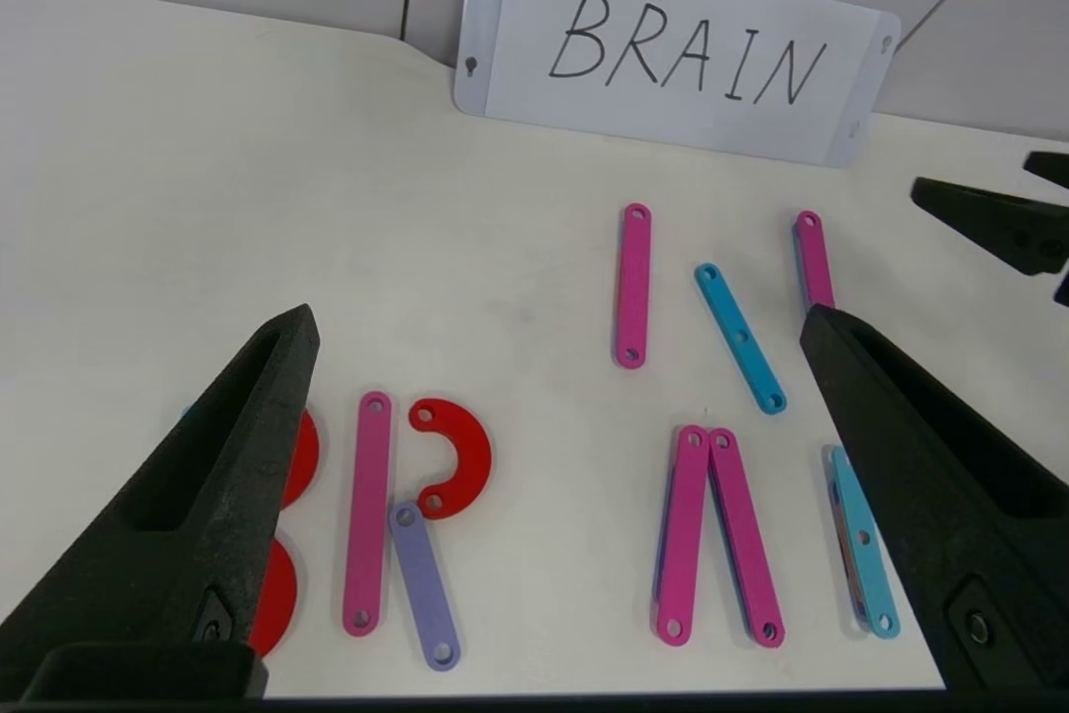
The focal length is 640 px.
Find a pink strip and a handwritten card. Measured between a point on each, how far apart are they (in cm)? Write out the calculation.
Pink strip: at (366, 541), depth ~ 33.2 cm
Handwritten card: at (723, 75), depth ~ 49.3 cm
Gap in the image plane ~ 39.3 cm
Depth gap = 49.3 - 33.2 = 16.1 cm
Distance = sqrt(gap in the image plane**2 + depth gap**2) = sqrt(39.3**2 + 16.1**2) = 42.5 cm
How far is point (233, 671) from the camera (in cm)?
5.9
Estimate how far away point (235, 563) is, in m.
0.082
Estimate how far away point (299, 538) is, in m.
0.330
